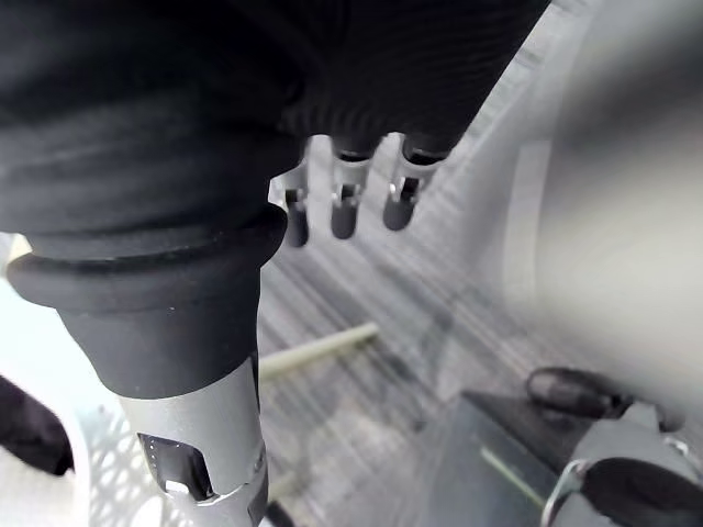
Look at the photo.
Input: Is the spot at (402,466) nearer to the camera than the spot at (147,108), or the other way round?
A: the spot at (147,108) B: the spot at (402,466)
Output: A
Input: What is the distance between the camera and the spot at (406,257)?
A: 62.2 centimeters B: 37.7 centimeters
Output: A
Input: At what distance from the camera does the spot at (365,36) appear?
A: 11.2 centimeters B: 5.2 centimeters C: 2.4 centimeters
Output: B
Input: Let me check the distance from the spot at (365,36) to the spot at (406,257).
A: 34.4 centimeters B: 58.2 centimeters
Output: B
Input: Judging by depth only, is the spot at (456,215) nearer to the viewer than the spot at (236,433)?
A: No B: Yes
Output: A
Input: How much is the distance from the spot at (402,466) to the spot at (456,215)?
A: 71.3 centimeters B: 47.9 centimeters
Output: B
Input: Please report the distance between the lens and the spot at (100,175).
A: 1.9 centimeters B: 0.9 centimeters C: 0.4 centimeters D: 4.1 centimeters
Output: D
Input: Distance of the spot at (147,108) relative to the spot at (100,175)?
A: 1.0 centimeters B: 2.1 centimeters C: 4.3 centimeters
Output: A
